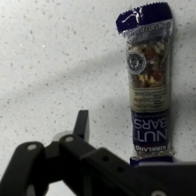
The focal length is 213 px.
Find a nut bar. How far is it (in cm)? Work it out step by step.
Position in the image: (150, 84)
Edges: (143, 5), (154, 158)
Apparent span = √((154 - 143)² + (158 - 5)²) = 153 px
Physical span ≈ 14.3 cm
Distance = focal length · physical span / apparent span = 213 · 14.3 / 153 = 19.9 cm
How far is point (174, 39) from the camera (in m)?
0.183
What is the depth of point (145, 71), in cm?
18.0
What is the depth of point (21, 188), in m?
0.082
